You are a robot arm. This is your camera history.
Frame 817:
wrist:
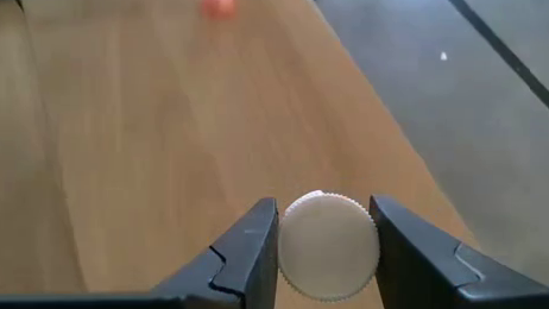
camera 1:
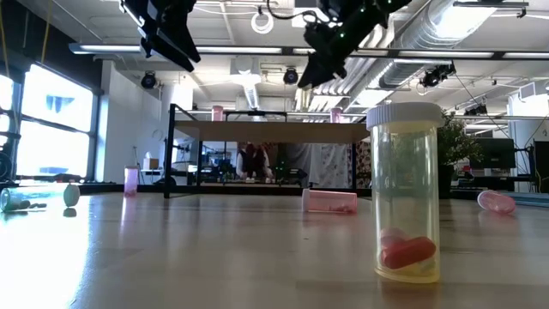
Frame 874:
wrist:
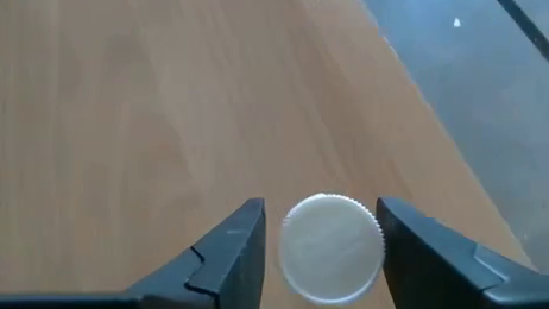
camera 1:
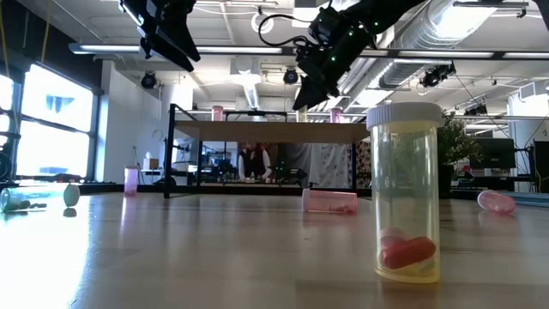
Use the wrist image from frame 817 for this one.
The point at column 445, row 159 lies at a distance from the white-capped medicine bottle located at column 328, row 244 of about 1420 mm.
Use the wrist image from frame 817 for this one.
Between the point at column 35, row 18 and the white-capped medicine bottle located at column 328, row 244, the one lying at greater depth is the point at column 35, row 18.
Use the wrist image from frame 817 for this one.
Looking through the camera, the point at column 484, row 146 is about 1408 mm away.
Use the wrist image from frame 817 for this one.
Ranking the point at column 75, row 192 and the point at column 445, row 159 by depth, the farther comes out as the point at column 445, row 159.
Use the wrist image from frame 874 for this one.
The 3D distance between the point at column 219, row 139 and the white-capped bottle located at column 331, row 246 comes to 96 mm.
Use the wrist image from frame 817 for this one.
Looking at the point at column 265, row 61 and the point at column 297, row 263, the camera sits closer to the point at column 297, row 263.
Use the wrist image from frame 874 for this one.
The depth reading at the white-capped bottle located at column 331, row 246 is 93 mm.
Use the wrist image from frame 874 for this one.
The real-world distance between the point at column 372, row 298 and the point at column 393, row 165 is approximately 60 mm.
